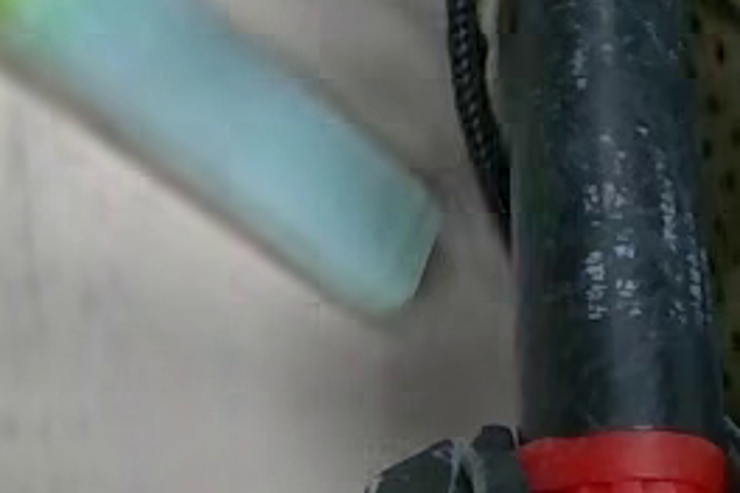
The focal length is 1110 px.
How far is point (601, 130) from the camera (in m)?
0.104
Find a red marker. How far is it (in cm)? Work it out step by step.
Position in the image: (598, 211)
Edge pixels: (520, 307), (710, 296)
Apparent size = sqrt((710 - 520)^2 + (307 - 296)^2) = 190 px
Real size ≈ 1.7 cm
Distance = focal length * real size / apparent size = 1110 * 1.7 / 190 = 9.9 cm
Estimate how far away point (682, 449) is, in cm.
8.9
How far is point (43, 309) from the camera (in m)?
0.161
